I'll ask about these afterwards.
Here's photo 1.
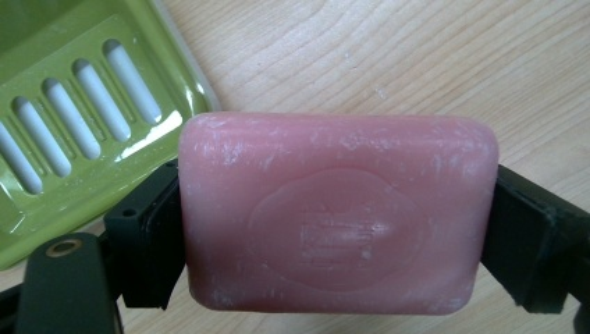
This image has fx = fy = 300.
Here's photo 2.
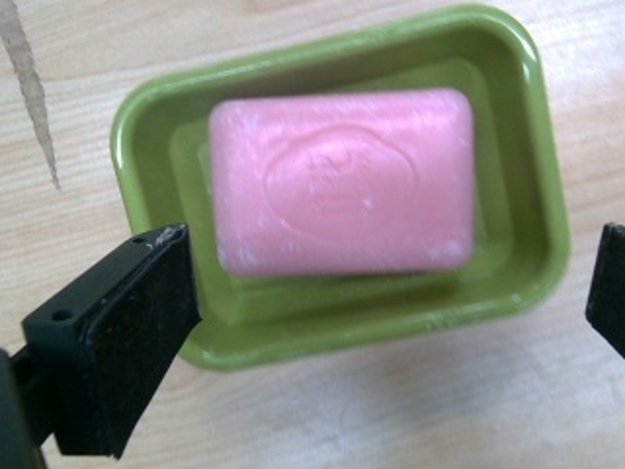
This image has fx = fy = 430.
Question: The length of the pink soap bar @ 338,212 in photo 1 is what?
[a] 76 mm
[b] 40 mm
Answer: a

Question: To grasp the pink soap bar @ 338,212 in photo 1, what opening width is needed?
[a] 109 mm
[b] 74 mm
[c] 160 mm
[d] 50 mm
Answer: d

